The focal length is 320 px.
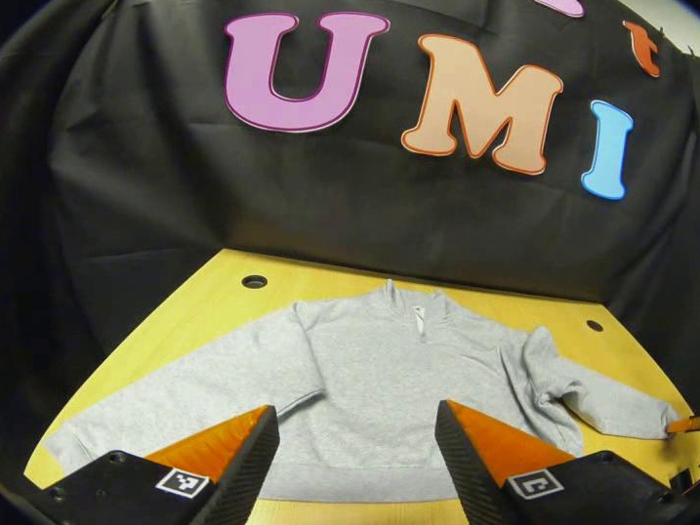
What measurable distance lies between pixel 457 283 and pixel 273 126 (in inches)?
22.39

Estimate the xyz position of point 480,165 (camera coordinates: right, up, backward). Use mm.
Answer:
(265, 229, -575)

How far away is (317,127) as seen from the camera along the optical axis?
1.795 feet

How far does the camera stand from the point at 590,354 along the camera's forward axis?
480 mm

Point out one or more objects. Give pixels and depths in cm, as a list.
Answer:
- short zip (420, 319): 56.0 cm
- grey sweatshirt (380, 385): 40.2 cm
- black cloth wall (145, 190): 57.3 cm

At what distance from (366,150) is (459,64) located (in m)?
0.28

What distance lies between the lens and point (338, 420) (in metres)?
0.33

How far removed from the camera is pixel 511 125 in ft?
1.71

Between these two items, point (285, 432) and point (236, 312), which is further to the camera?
point (236, 312)

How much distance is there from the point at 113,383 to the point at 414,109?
0.71m

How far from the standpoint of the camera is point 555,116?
1.635 feet

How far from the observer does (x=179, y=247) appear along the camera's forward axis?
2.188 ft

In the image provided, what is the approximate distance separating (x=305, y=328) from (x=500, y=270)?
0.49 metres

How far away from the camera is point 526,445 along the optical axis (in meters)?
0.08

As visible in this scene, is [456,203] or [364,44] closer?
[364,44]

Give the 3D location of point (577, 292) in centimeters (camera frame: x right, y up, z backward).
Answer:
(64.2, -8.8, -71.2)

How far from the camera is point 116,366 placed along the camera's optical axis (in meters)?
0.34

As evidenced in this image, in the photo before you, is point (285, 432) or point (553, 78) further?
point (553, 78)
